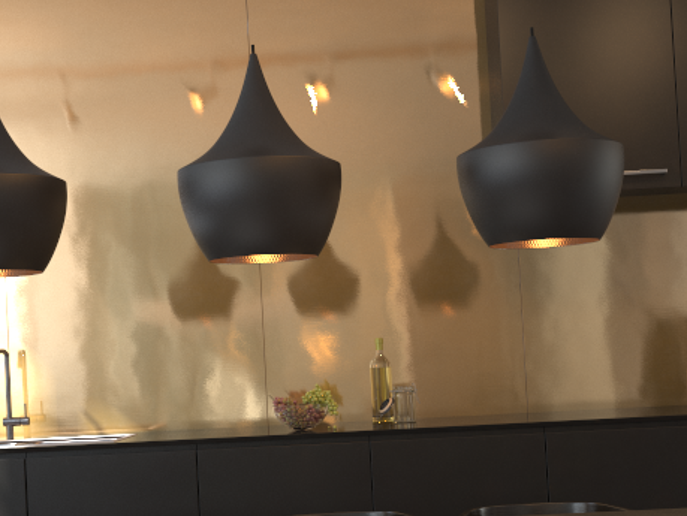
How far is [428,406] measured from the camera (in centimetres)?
545

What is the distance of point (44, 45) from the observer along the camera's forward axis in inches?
220

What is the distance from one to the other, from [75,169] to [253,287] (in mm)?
902

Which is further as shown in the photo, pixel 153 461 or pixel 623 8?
pixel 623 8

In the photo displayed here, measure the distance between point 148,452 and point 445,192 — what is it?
1.67 meters

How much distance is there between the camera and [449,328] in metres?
5.47

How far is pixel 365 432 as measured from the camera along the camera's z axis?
4751 mm

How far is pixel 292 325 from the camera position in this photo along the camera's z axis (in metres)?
5.49

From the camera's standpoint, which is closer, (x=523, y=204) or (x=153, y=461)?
(x=523, y=204)

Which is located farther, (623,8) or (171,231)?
(171,231)

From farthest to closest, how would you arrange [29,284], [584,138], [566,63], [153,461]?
[29,284], [566,63], [153,461], [584,138]

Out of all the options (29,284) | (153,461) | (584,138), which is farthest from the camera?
(29,284)

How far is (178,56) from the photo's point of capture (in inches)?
220

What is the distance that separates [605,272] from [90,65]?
7.60 ft

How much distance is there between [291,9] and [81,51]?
899mm

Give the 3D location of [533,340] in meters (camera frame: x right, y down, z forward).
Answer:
(0.78, 0.34, 5.46)

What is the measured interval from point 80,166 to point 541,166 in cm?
291

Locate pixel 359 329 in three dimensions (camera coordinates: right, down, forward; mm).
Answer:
(68, 299, 5483)

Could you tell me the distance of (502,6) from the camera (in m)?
5.09

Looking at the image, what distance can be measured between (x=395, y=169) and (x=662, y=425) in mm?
1547

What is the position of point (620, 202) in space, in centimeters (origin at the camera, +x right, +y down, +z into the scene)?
(114, -23, 550)

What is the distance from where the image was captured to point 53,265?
5.53m

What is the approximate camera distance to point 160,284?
5512 millimetres
